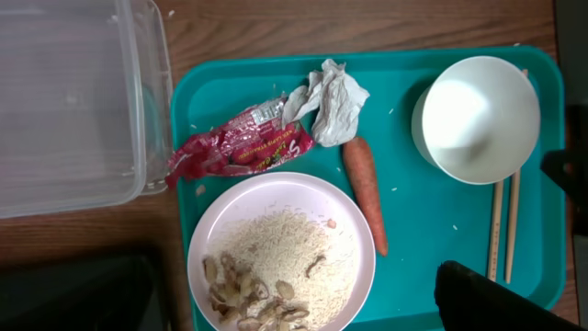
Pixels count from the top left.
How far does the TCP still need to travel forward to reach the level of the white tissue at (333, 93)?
18.4 centimeters.
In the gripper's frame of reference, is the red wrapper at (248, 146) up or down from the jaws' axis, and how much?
Down 3.6 centimeters.
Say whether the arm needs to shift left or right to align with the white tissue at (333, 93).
Right.
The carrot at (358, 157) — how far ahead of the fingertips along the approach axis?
19.4 centimeters.
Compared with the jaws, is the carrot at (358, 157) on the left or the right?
Right.
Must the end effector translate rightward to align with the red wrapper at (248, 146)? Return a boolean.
False
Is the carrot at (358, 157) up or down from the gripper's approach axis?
Down.
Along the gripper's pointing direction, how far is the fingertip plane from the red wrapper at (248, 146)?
19.3 centimeters.
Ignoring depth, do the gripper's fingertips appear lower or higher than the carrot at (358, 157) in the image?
Lower.
